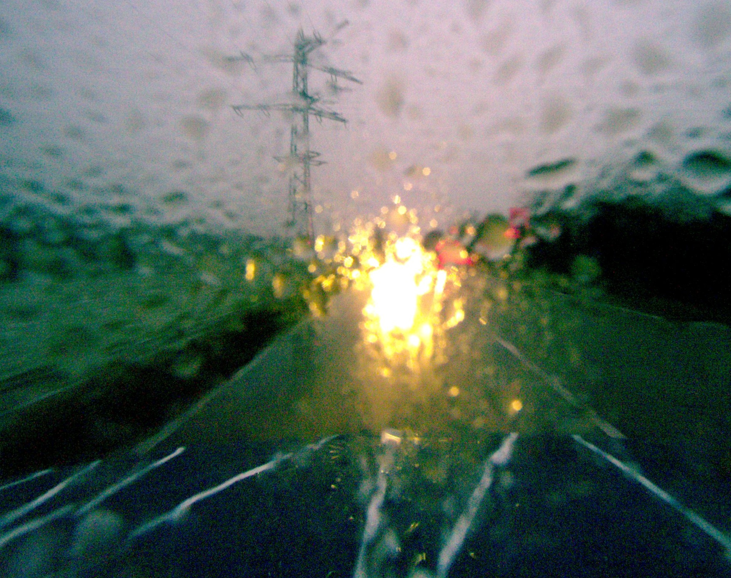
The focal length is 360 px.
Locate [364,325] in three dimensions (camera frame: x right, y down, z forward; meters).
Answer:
(0.03, 0.80, 8.18)

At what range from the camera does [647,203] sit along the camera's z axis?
1329 centimetres

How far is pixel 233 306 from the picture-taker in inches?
1129

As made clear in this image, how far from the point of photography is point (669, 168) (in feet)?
40.9

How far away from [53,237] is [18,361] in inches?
2865

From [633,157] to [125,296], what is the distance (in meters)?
43.2

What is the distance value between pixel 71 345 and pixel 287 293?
58.5 ft

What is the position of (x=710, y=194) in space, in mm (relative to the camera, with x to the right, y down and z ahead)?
(15474, -4164, 14308)

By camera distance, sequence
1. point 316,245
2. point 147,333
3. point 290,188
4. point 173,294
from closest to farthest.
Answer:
point 147,333 < point 173,294 < point 290,188 < point 316,245

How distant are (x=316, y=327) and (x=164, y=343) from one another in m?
11.7

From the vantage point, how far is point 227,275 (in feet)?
224

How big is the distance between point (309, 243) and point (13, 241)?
56.3m

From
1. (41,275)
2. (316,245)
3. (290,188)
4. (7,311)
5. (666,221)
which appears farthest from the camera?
(41,275)

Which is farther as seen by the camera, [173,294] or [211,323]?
[173,294]

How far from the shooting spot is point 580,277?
18.8 m

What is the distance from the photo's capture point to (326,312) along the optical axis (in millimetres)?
10718

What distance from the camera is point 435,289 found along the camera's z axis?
608 inches

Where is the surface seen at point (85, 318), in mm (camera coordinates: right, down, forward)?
(-18065, 1792, 25176)

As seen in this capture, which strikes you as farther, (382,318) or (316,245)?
(316,245)

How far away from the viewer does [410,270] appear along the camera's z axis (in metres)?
24.5

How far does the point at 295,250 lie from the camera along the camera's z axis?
4589 cm

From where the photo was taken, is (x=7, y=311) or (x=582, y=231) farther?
(x=7, y=311)

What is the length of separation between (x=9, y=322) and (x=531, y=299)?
30935 millimetres
